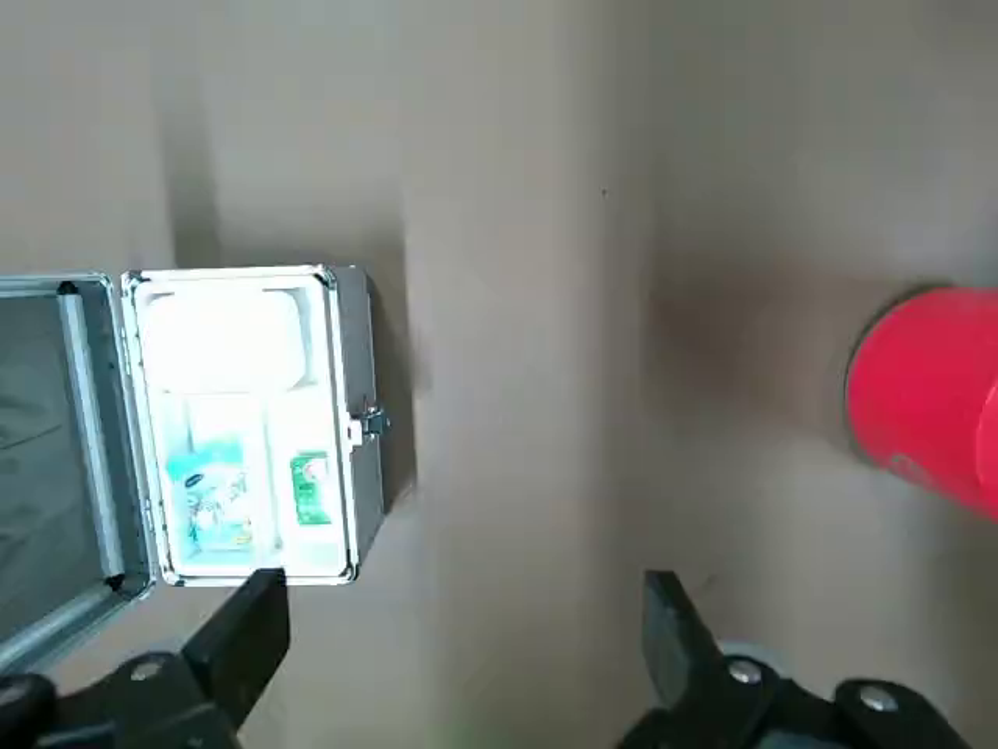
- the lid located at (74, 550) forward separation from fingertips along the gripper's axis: 26.8cm
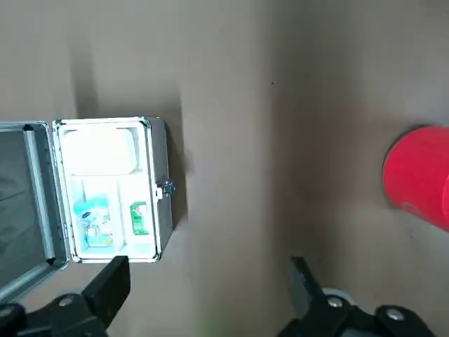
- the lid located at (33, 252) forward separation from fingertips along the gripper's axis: 26.7cm
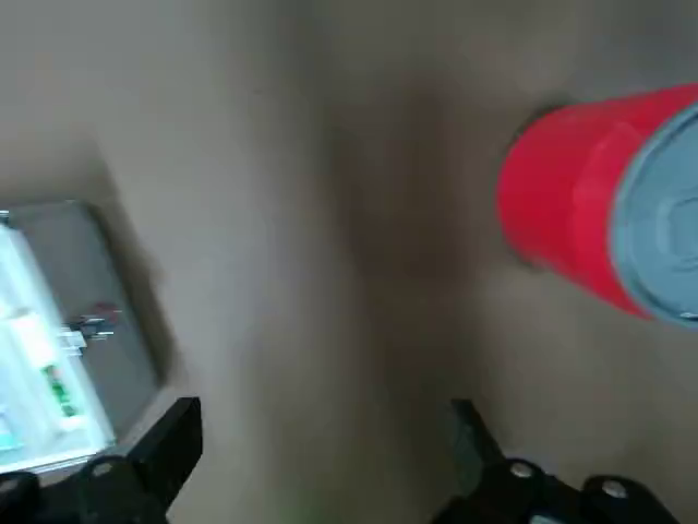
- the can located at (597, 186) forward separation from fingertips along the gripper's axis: 15.7cm
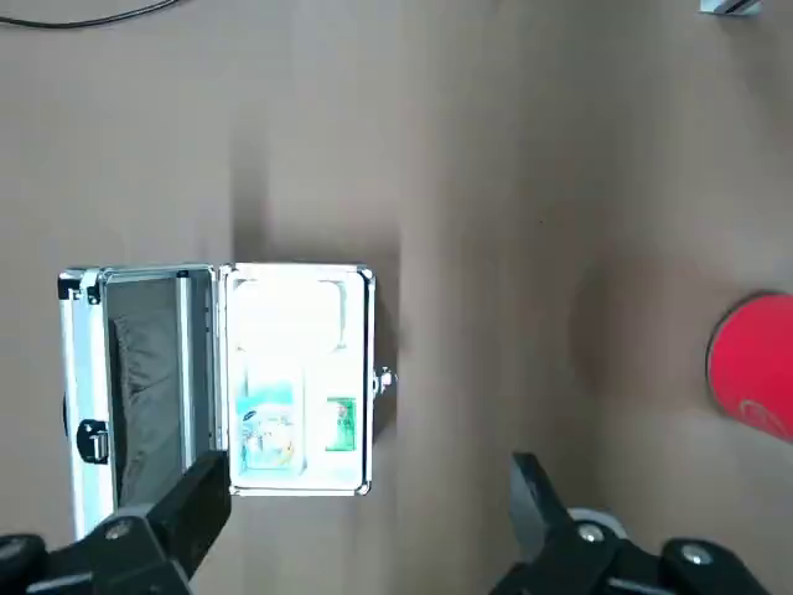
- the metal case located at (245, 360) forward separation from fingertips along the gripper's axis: 37.7cm
